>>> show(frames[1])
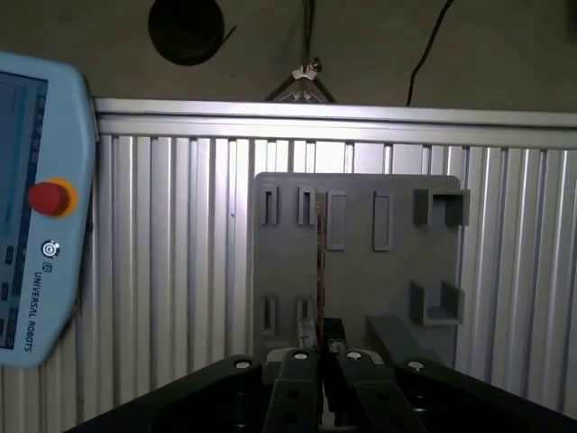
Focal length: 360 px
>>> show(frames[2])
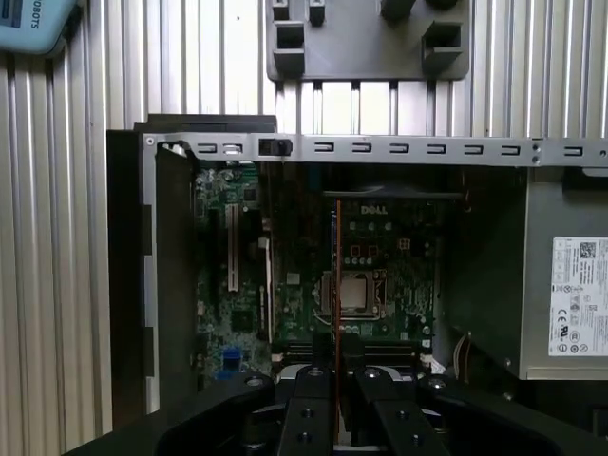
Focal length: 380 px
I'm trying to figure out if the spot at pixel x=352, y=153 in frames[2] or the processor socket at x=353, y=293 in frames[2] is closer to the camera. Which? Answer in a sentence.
It looks like the spot at pixel x=352, y=153 in frames[2] is nearer.

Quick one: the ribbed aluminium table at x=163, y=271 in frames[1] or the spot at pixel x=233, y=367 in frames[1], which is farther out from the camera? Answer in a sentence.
The farther one is the ribbed aluminium table at x=163, y=271 in frames[1].

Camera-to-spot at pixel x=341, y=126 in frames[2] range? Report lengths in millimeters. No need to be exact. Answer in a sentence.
The depth is 386 mm.

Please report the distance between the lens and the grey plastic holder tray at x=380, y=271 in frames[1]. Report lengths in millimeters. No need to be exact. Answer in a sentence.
The depth is 358 mm.

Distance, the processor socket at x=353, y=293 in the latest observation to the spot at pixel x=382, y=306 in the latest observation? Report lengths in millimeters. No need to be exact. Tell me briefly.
Estimated: 33 mm.

